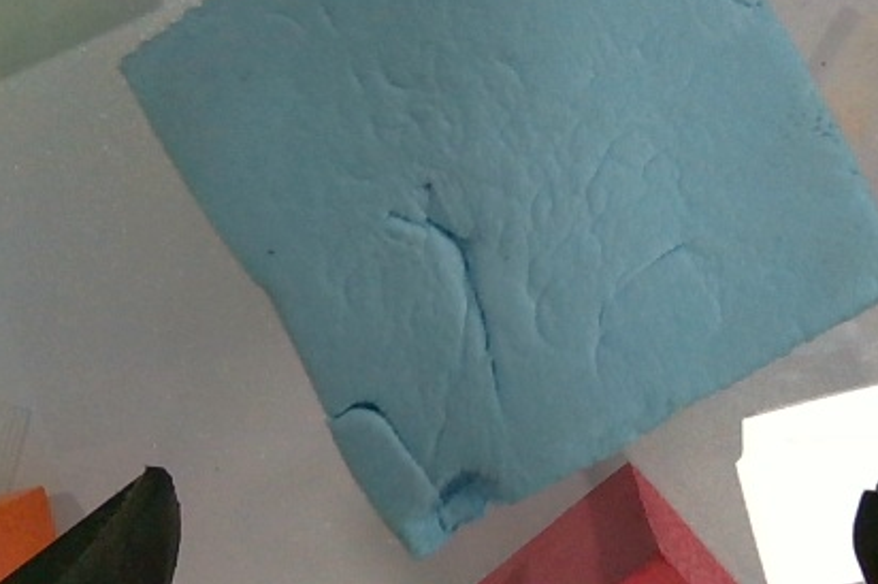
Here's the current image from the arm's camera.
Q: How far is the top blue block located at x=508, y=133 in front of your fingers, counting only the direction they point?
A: 0.7 cm
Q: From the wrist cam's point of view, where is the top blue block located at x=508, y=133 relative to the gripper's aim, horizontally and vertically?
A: left 0.1 cm; up 4.3 cm
